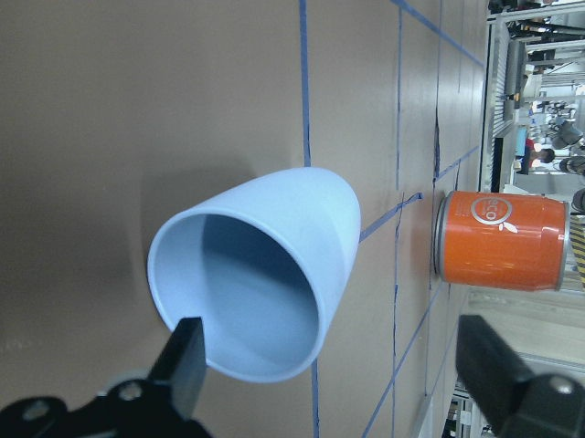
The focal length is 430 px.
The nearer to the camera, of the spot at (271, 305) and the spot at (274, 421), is the spot at (271, 305).
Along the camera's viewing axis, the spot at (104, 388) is 17.4 centimeters out.
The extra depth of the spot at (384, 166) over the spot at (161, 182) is 28.1 centimeters.
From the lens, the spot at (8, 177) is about 13.5 centimeters away.
